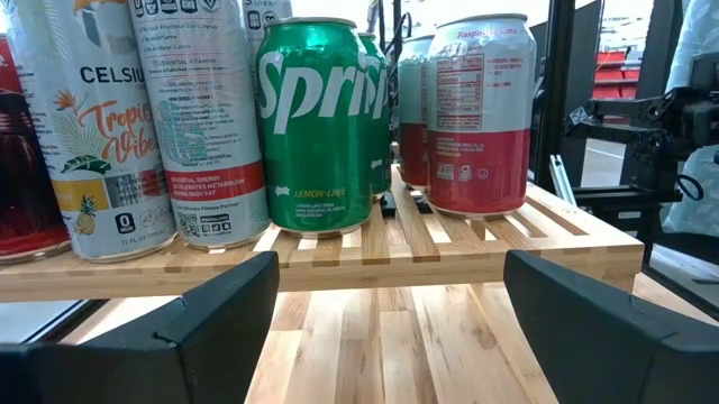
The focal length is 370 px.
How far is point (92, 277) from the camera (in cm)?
20.0
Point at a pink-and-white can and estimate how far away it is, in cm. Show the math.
Location: (478, 112)
Endpoints: (428, 115), (530, 115)
Size in the image = 530 - 428 = 102 px
True size: about 6.2 cm
Depth = focal length * true size / size in the image = 370 * 6.2 / 102 = 22.5 cm
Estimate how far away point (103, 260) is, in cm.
20.4
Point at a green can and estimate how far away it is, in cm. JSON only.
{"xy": [320, 125], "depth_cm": 19.7}
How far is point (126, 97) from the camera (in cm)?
18.8
